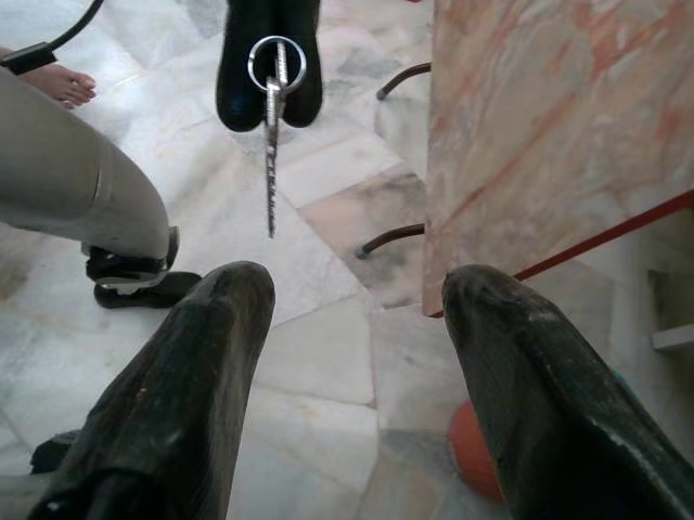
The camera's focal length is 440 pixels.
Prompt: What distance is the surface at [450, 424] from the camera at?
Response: 892 mm.

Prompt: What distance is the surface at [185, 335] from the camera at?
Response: 64 mm.

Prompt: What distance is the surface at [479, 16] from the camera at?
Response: 760 mm.

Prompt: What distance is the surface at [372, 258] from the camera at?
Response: 991 mm.

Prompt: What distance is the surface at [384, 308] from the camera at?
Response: 952 mm.

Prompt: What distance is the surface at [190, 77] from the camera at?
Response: 1058 mm.

